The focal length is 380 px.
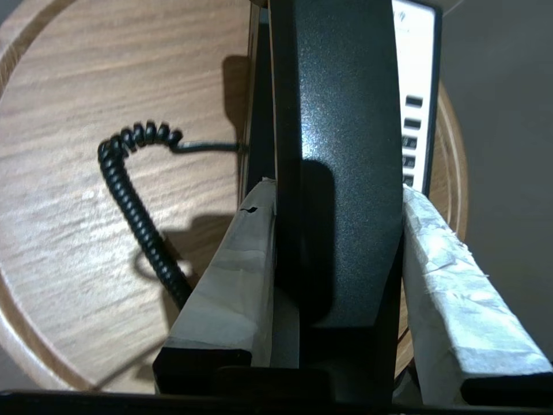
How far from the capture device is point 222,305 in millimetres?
68

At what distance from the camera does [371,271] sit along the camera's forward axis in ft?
0.307

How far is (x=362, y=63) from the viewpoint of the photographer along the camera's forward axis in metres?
0.093

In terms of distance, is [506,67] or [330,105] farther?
[506,67]

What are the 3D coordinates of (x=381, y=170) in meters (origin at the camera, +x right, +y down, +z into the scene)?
(0.026, -0.009, 0.094)

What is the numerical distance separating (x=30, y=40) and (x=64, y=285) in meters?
0.172

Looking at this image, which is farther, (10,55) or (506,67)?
(506,67)

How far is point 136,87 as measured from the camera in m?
0.287

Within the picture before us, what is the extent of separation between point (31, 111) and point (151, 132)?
0.263 ft

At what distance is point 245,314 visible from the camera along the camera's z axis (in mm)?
65

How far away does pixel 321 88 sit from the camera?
0.091 m

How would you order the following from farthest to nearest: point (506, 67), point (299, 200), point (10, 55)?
point (506, 67) → point (10, 55) → point (299, 200)

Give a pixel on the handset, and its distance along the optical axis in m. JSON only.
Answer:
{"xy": [345, 116], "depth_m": 0.092}

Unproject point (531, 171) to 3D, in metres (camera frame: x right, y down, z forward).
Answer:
(0.520, -0.073, 0.730)

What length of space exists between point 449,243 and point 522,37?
763mm

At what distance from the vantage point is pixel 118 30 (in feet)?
0.942

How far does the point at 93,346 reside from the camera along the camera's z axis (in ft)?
0.906

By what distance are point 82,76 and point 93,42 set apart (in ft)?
0.088
